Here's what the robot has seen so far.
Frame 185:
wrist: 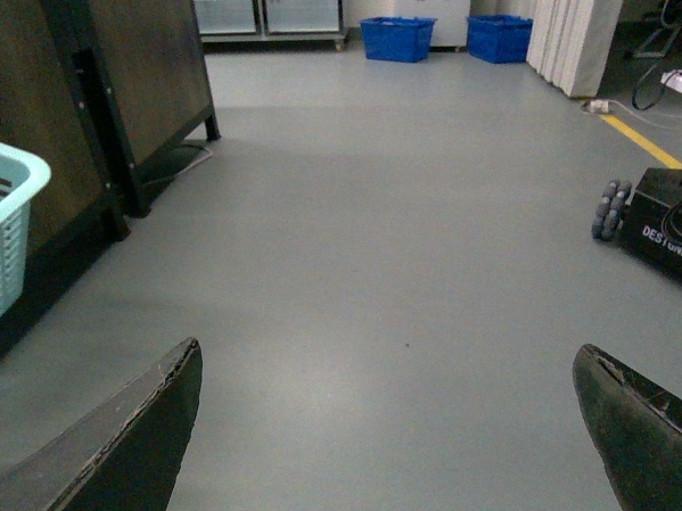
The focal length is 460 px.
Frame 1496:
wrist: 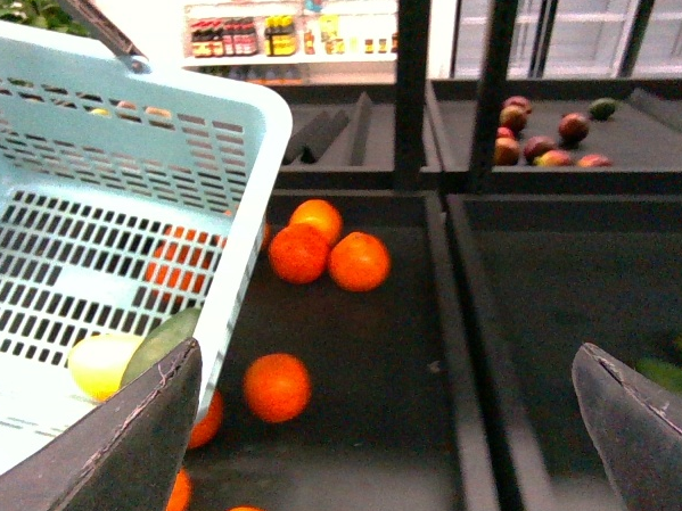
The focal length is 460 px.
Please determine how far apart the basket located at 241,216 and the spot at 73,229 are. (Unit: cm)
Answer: around 30.0 cm
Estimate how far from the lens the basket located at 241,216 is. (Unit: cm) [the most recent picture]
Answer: around 30.7 cm
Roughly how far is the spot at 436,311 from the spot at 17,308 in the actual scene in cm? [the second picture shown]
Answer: around 51.9 cm
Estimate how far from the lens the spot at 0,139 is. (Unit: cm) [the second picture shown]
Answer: around 45.6 cm
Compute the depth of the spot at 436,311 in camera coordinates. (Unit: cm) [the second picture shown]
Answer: around 67.4 cm
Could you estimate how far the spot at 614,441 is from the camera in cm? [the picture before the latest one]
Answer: around 8.4 cm
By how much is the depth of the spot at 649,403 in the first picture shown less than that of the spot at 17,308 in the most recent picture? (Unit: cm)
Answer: 39.4 cm
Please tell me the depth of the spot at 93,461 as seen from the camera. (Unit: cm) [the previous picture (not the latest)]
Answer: around 6.5 cm
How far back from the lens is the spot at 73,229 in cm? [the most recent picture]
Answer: around 50.2 cm
